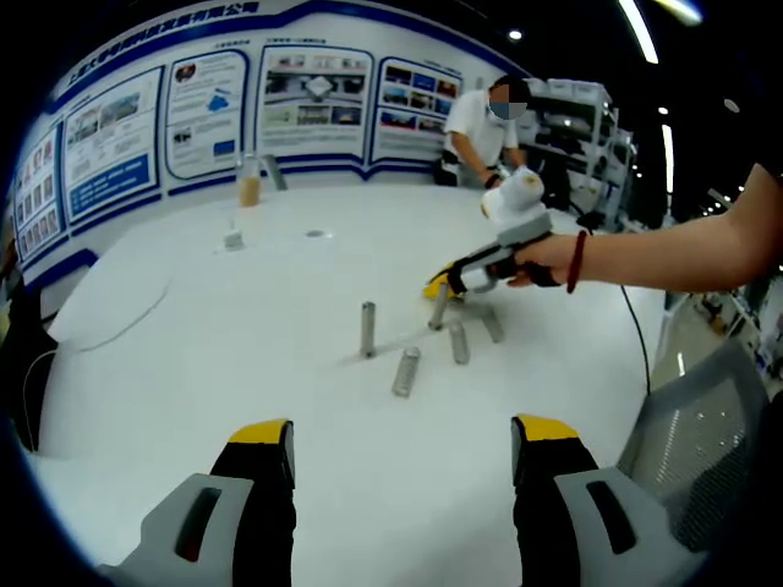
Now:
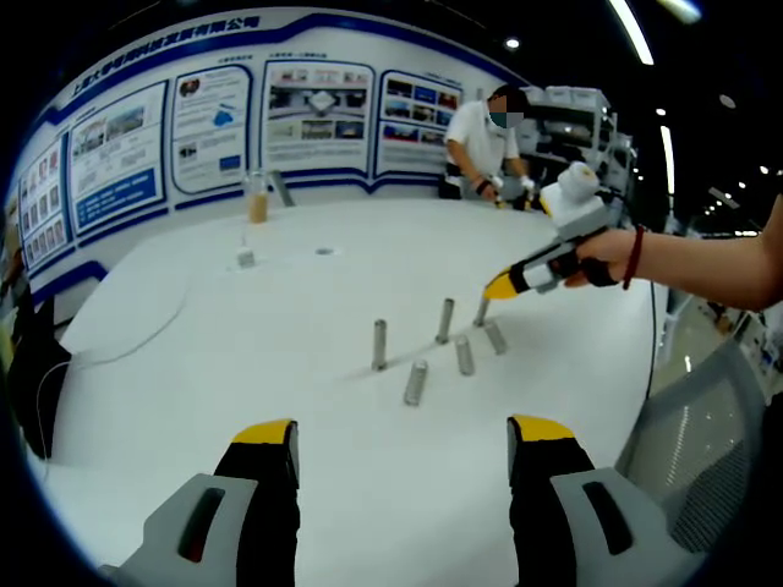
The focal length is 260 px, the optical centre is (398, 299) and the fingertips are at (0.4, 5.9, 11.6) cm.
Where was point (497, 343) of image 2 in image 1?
[493, 330]
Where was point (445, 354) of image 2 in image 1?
[439, 341]
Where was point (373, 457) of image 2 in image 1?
[360, 453]
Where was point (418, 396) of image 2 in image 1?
[408, 386]
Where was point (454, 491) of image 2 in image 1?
[448, 489]
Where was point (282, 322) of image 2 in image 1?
[266, 306]
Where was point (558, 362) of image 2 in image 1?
[556, 354]
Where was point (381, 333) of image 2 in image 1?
[369, 317]
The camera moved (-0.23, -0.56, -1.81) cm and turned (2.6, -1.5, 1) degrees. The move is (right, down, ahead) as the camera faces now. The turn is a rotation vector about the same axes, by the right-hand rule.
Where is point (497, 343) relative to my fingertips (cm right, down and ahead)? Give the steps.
Match in image 1: (493, 330)
Lens distortion: small
Corrected for the turn = (493, 330) rotated by (-2.6, 1.5, -1) degrees = (502, 341)
Shift in x = 502 - 497 = 5 px, too small to triangulate
Depth by eye: about 30.6 cm
Right of the camera: about 12.4 cm
Down from the camera: about 5.4 cm
Offset = (right, down, depth) - fingertips = (12.4, 5.4, 30.6) - (0.4, 5.9, 11.6) = (12.0, -0.5, 19.0) cm
If I closed now, would that point be between the fingertips? no
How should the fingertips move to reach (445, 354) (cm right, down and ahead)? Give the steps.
Match in image 1: (439, 341)
Lens distortion: small
Corrected for the turn = (439, 341) rotated by (-2.6, 1.5, -1) degrees = (447, 353)
Shift in x = 447 - 445 = 2 px, too small to triangulate
Depth by eye: about 29.6 cm
Right of the camera: about 5.6 cm
Down from the camera: about 6.4 cm
Offset = (right, down, depth) - fingertips = (5.6, 6.4, 29.6) - (0.4, 5.9, 11.6) = (5.2, 0.5, 18.0) cm
If I closed now, would that point be between the fingertips? no
